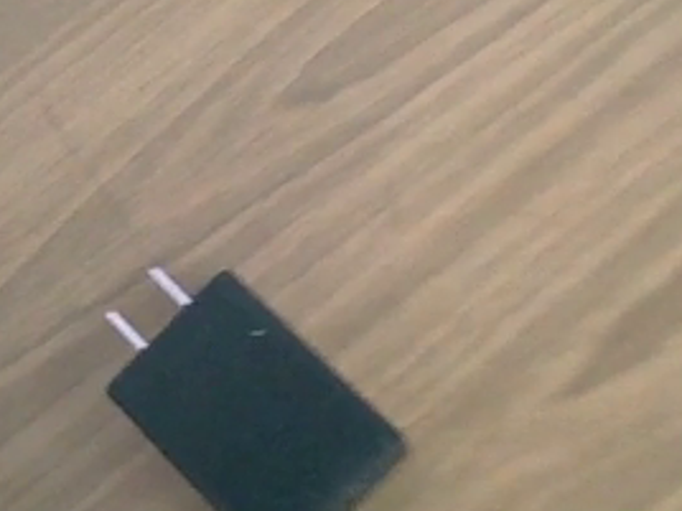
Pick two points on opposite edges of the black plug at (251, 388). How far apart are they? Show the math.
Real span ≈ 3.3 cm
Endpoints: (175, 464), (300, 340)
Span in the image = √((300 - 175)² + (464 - 340)²) = 176 px
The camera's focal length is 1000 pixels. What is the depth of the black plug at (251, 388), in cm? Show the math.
Distance = focal length × real span / span in the image = 1000 × 3.3 / 176 = 18.8 cm
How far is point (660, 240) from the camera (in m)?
0.208
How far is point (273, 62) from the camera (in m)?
0.238
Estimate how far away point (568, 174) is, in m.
0.216
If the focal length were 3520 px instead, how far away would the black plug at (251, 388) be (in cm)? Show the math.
Distance = focal length × real span / span in the image = 3520 × 3.3 / 176 = 66.0 cm
